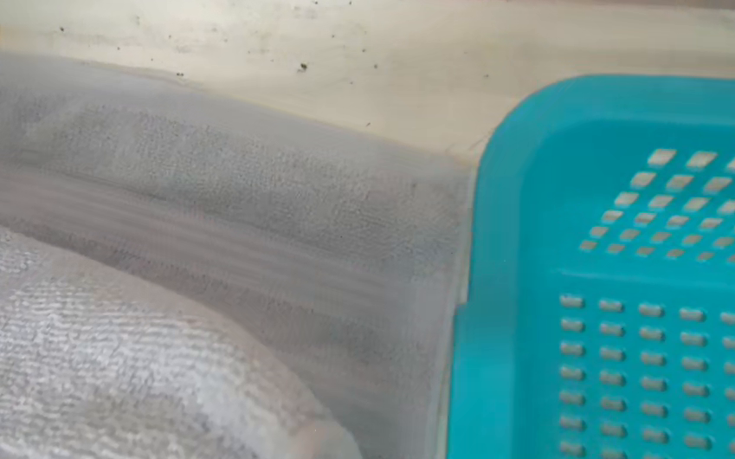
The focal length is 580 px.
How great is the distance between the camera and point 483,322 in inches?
6.25

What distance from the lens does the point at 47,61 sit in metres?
0.287

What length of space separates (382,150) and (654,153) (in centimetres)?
12.2

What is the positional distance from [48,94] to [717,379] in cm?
32.7

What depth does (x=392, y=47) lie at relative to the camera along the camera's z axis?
11.07 inches

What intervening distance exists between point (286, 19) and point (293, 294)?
5.09 inches

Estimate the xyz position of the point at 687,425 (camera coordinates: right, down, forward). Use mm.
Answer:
(122, 69, 250)

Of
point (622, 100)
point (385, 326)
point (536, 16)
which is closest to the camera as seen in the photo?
point (622, 100)

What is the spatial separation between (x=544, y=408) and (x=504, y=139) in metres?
0.127

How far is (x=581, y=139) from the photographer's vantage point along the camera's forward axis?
0.562ft

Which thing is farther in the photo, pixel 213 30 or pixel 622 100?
pixel 213 30

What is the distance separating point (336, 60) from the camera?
0.282 meters

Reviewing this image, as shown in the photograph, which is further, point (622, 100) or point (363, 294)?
point (363, 294)

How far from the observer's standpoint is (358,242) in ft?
0.876

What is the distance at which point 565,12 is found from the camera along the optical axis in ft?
0.920

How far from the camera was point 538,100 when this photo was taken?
0.546 feet

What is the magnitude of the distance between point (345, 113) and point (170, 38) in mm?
101

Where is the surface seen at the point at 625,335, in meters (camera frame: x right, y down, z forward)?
(0.102, 0.039, 0.255)

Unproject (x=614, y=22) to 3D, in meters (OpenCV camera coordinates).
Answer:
(0.113, -0.091, 0.279)

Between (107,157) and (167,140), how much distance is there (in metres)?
0.032

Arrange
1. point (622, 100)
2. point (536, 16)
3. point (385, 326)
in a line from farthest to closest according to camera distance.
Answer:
1. point (536, 16)
2. point (385, 326)
3. point (622, 100)

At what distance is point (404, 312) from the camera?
261mm

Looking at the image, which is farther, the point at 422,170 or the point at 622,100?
the point at 422,170
